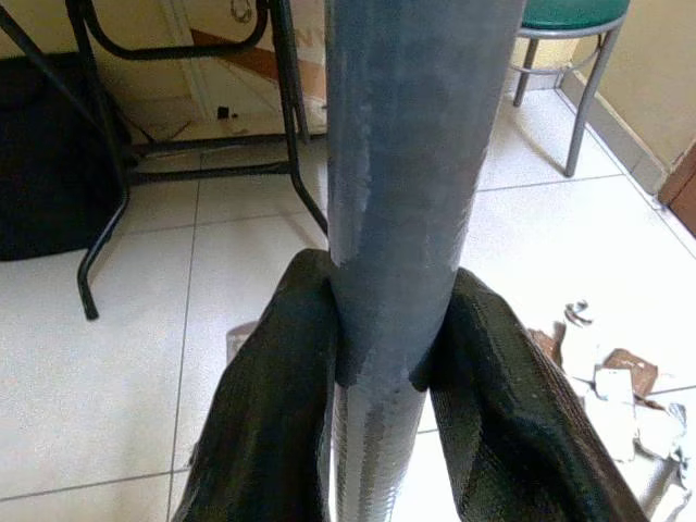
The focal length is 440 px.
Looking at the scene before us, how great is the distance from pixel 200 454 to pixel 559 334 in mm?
910

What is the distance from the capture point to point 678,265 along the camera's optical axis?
94.0cm

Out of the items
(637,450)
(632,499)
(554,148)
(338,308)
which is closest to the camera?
(632,499)

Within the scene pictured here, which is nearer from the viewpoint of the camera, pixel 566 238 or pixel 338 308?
pixel 338 308

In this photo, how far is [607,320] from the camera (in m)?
0.866

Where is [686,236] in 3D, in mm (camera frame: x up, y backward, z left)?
(46, -986, -765)

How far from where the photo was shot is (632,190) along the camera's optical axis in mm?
1081

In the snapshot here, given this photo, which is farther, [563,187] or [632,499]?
[563,187]

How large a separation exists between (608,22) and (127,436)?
1135mm

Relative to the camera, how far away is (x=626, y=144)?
3.672 feet

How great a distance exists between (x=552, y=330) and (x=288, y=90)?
0.681 m

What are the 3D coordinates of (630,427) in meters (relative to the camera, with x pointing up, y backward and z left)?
(-0.280, -0.717, -0.464)

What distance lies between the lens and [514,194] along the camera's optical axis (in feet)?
3.562

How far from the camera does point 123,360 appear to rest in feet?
2.762

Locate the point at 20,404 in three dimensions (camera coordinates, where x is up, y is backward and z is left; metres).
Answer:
(-0.267, -0.799, 0.594)

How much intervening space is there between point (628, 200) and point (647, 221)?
7.1cm

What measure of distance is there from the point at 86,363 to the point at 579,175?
1.200 metres

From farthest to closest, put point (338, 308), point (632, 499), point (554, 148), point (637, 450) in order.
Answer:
1. point (554, 148)
2. point (637, 450)
3. point (338, 308)
4. point (632, 499)

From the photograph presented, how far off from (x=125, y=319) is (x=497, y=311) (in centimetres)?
95.8

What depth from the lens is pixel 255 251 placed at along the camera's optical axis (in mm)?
994

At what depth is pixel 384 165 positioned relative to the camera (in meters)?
0.056

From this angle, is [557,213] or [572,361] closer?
[572,361]

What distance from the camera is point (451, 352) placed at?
0.074 metres
